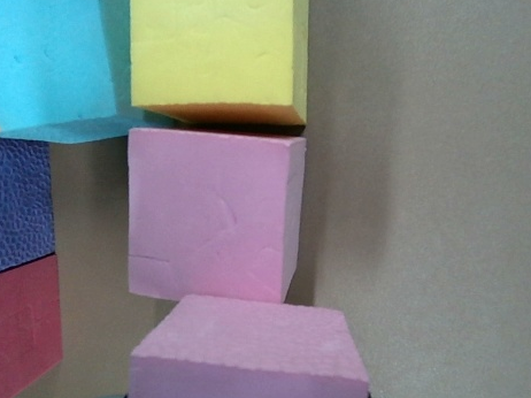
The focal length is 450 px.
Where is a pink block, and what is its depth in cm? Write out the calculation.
Location: (248, 390)
Edges: (130, 393), (367, 393)
Apparent size = 367 - 130 = 237 px
Actual size ≈ 5.8 cm
Depth = focal length · actual size / apparent size = 450 · 5.8 / 237 = 11.0 cm
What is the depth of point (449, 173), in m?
0.206
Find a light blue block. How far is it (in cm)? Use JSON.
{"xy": [44, 20], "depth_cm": 16.3}
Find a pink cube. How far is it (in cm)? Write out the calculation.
Location: (215, 197)
Edges: (208, 293), (218, 132)
Apparent size = √((218 - 208)² + (293 - 132)²) = 161 px
Actual size ≈ 5.8 cm
Depth = focal length · actual size / apparent size = 450 · 5.8 / 161 = 16.2 cm
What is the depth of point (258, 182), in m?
0.156
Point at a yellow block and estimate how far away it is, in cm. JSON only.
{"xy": [217, 5], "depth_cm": 15.2}
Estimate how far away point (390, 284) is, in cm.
21.6
